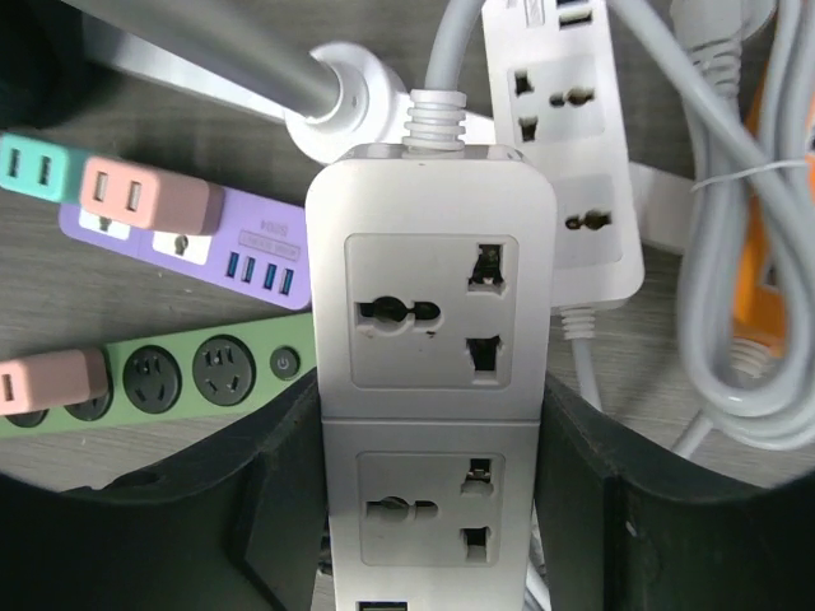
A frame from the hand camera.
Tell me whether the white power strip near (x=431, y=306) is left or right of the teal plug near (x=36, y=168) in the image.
right
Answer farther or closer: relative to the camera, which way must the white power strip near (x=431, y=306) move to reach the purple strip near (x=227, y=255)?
farther
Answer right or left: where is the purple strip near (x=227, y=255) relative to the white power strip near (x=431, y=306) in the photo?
left
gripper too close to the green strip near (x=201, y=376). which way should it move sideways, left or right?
right
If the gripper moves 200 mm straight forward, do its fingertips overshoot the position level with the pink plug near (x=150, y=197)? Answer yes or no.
Yes.
